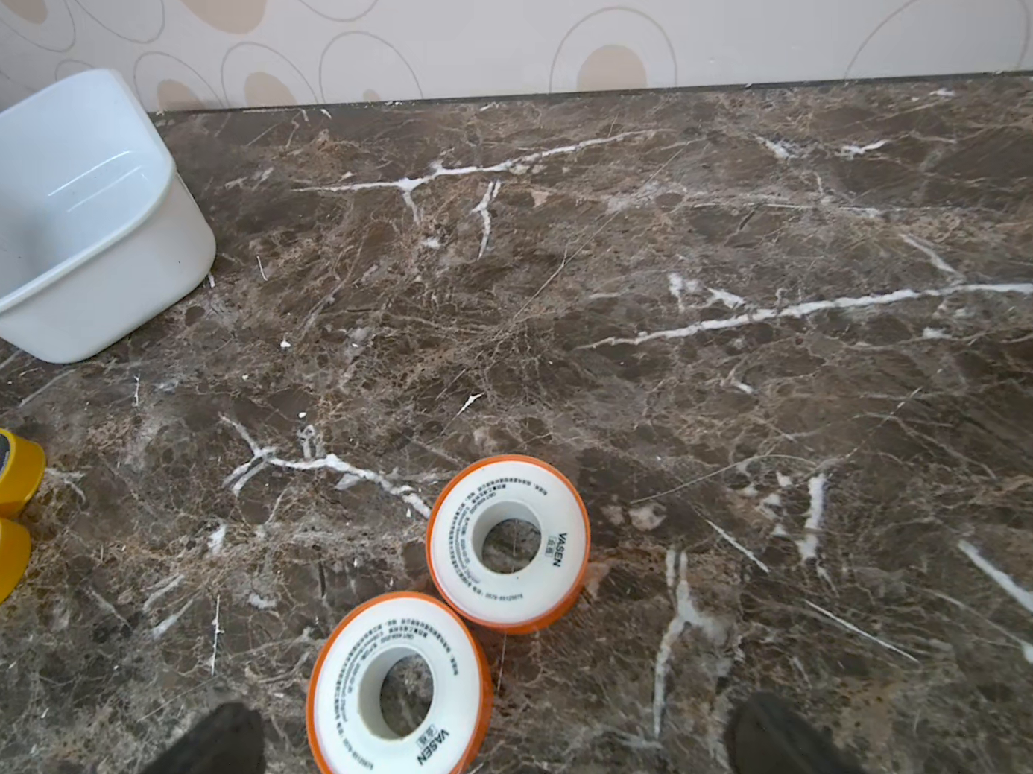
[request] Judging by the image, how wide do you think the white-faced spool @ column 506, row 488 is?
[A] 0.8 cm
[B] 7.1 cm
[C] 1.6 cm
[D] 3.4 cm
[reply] B
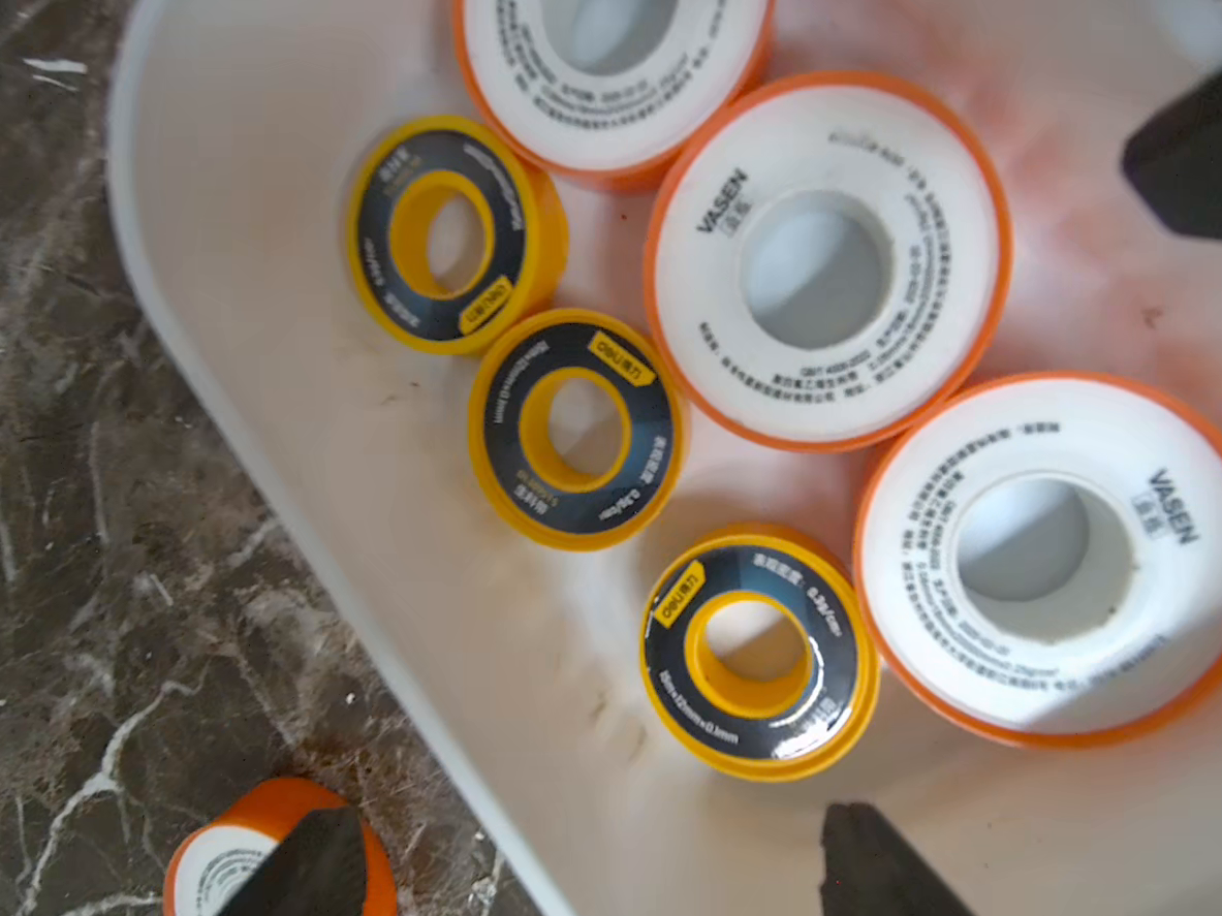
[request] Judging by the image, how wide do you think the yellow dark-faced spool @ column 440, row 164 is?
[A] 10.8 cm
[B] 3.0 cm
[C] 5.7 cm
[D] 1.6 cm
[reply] C
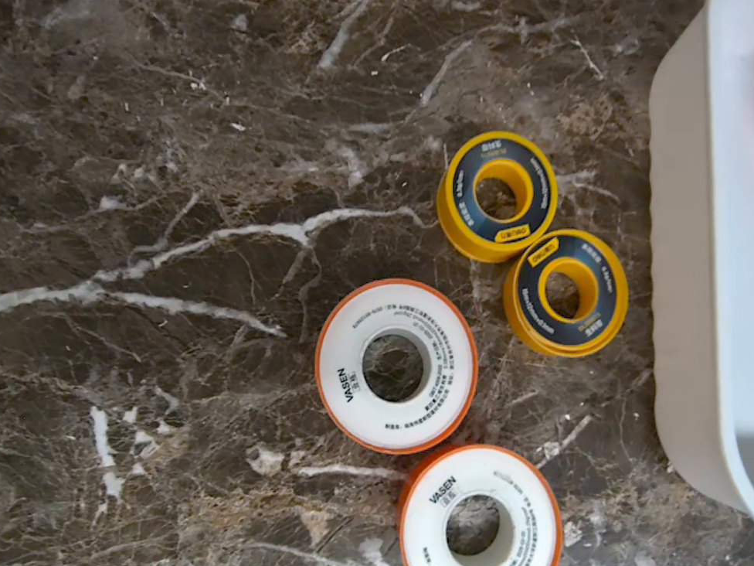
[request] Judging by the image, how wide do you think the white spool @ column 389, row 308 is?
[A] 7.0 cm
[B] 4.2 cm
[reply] A
